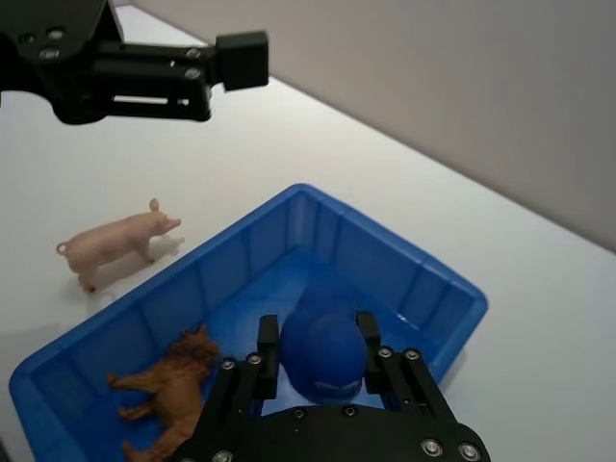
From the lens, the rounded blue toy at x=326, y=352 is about 0.141m away.
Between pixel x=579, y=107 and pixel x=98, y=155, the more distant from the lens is pixel x=98, y=155.
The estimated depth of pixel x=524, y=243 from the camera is 0.411m.
